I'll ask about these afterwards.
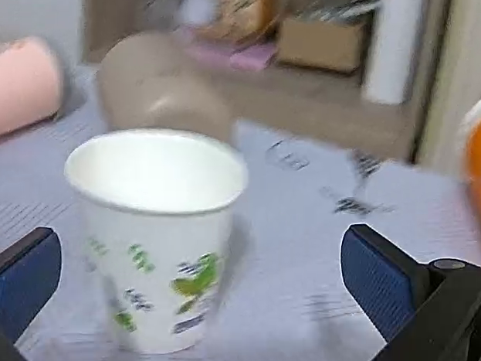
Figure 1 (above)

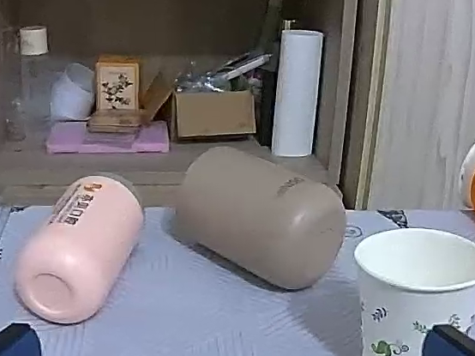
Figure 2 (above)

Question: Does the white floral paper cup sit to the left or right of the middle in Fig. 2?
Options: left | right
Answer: right

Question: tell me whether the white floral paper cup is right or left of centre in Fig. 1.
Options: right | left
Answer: left

